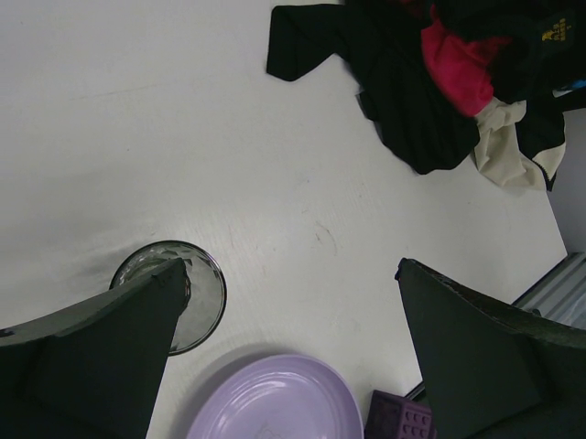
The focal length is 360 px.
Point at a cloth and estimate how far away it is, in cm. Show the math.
Location: (456, 63)
Opposite edges: (422, 49), (490, 78)
Span in the image = √((490 - 422)² + (78 - 49)²) = 74 px
Actual span ≈ 9.9 cm
Distance = focal length · actual span / span in the image = 360 · 9.9 / 74 = 48.2 cm
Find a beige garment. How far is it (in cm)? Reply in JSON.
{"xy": [501, 162], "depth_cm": 56.0}
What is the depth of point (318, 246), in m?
0.42
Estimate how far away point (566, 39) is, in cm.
40.8
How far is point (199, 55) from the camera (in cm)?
38.3
